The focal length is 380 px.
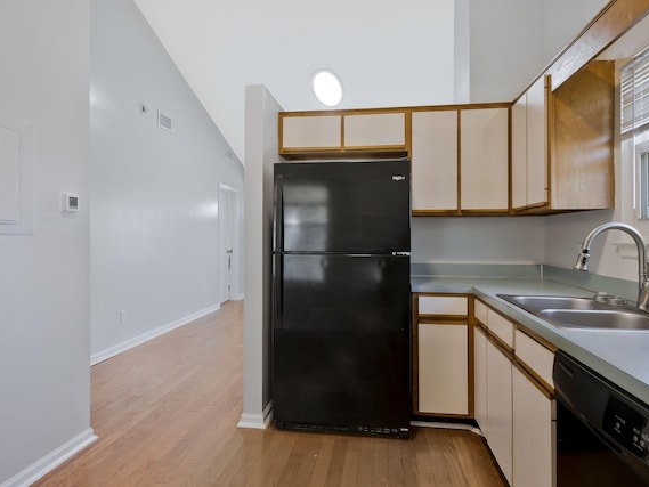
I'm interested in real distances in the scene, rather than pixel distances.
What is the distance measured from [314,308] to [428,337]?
0.73 metres

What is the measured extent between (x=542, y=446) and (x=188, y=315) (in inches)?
187

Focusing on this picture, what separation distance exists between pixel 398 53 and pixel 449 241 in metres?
2.03

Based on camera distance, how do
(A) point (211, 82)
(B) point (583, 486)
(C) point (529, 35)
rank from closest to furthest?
(B) point (583, 486), (C) point (529, 35), (A) point (211, 82)

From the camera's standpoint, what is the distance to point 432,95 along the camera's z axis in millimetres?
4056

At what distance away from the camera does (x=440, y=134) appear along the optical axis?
262 centimetres

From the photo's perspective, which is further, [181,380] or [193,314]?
[193,314]

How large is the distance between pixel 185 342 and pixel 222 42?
11.0 feet

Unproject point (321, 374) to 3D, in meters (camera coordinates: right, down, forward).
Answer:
(-0.02, 0.79, 2.31)

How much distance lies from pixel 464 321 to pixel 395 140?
4.20 ft

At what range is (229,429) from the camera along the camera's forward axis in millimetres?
2400

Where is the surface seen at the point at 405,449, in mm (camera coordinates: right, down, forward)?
(462, 1177, 2177)

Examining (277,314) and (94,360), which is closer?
(277,314)

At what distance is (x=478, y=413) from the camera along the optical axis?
225 cm

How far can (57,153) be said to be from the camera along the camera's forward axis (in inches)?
80.5

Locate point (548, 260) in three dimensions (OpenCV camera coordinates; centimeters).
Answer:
(158, 12, 270)

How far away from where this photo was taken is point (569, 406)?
3.68ft

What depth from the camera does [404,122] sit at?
264 centimetres

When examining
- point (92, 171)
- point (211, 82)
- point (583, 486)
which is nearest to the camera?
point (583, 486)

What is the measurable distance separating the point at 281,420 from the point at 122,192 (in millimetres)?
2869

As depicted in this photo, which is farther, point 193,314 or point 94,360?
point 193,314

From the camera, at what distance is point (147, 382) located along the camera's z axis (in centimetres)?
315

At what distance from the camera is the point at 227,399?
2.83 m
